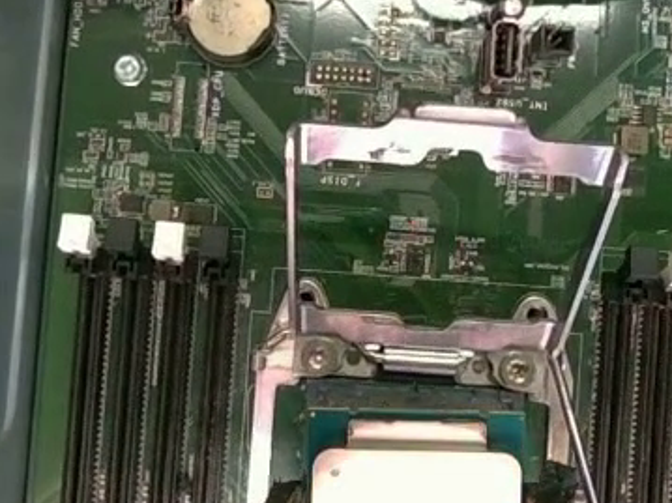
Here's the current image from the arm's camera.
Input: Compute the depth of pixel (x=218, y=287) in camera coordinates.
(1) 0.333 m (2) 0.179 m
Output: 2
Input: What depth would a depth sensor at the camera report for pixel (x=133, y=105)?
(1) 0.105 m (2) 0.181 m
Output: 2
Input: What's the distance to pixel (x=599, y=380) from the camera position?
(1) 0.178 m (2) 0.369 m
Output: 1
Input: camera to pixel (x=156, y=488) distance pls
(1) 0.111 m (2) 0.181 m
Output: 2
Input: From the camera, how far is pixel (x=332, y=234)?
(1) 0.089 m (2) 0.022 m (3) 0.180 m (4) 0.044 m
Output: 3
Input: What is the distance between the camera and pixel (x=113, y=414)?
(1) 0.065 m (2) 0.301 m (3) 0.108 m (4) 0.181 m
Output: 4
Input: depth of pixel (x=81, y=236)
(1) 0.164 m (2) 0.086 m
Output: 1
